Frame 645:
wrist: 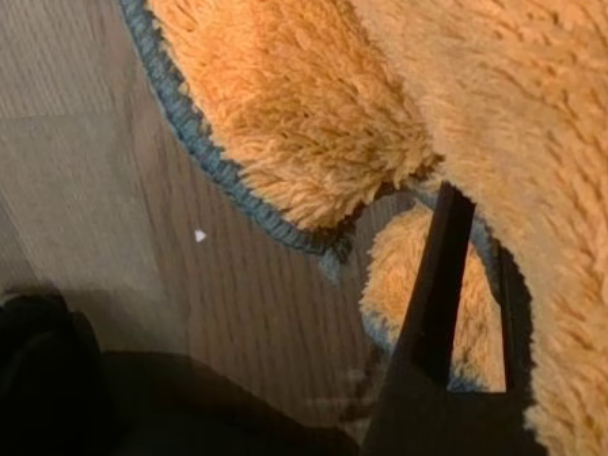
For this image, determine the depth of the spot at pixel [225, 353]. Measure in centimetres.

58.4 centimetres.

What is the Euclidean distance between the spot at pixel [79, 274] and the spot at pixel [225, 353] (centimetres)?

10.1 centimetres.

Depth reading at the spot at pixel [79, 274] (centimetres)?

58.3 centimetres.

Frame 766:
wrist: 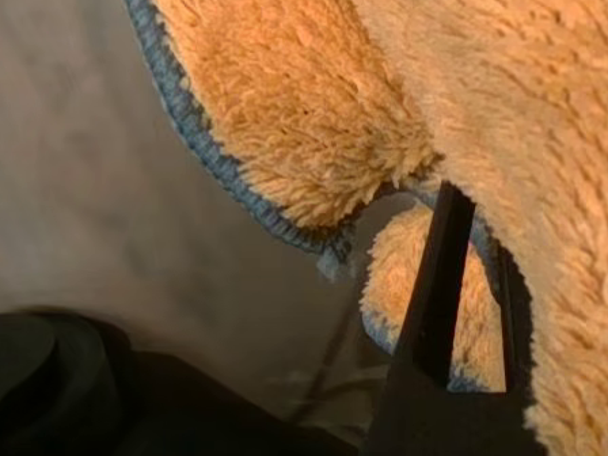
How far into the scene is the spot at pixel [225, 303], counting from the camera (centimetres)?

56.8 centimetres.

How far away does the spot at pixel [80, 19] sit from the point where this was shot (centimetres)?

49.8 centimetres.

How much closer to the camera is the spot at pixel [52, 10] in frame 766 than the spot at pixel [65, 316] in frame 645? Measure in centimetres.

7.9 centimetres.

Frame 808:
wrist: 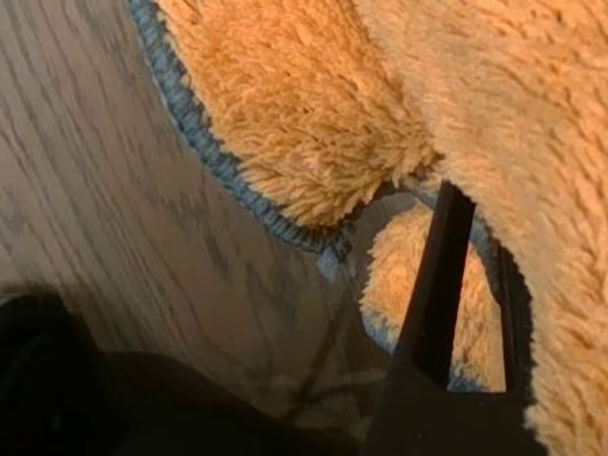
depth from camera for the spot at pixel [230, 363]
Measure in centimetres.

59.0 centimetres.

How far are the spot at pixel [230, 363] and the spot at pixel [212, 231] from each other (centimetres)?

9.6 centimetres.

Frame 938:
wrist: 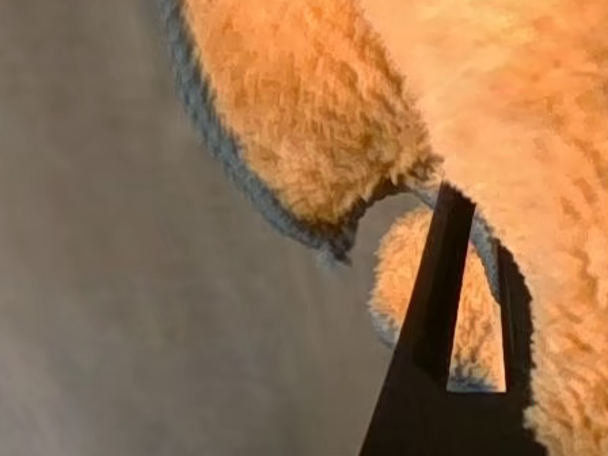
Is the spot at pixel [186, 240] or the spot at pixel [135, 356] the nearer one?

The spot at pixel [186, 240].

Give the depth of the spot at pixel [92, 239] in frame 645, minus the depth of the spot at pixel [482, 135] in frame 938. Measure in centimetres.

49.0 centimetres.

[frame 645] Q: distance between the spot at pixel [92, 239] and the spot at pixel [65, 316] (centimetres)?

5.1 centimetres.

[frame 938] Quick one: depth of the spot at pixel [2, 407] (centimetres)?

61.1 centimetres.

